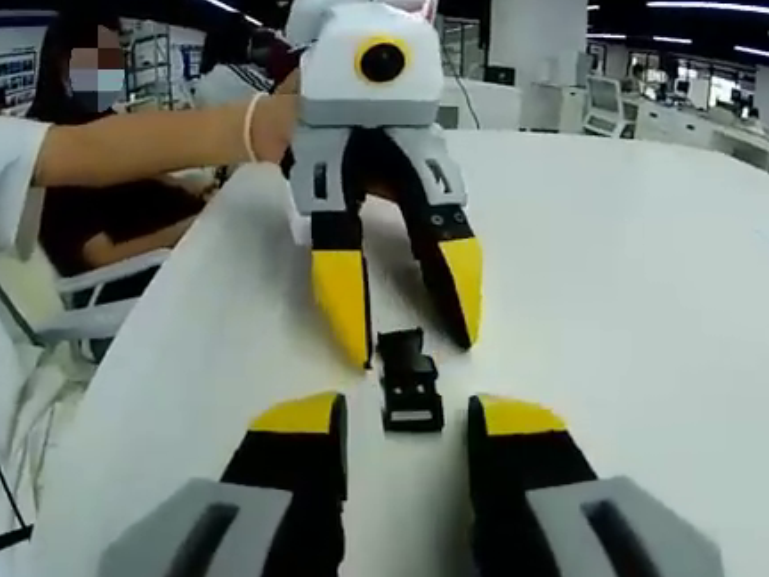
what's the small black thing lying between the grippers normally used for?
fastening straps together
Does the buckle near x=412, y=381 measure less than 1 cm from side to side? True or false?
false
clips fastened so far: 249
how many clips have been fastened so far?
249 clips
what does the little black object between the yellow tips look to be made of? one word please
plastic
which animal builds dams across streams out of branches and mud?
a beaver
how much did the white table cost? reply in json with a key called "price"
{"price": "can't tell from the photo"}
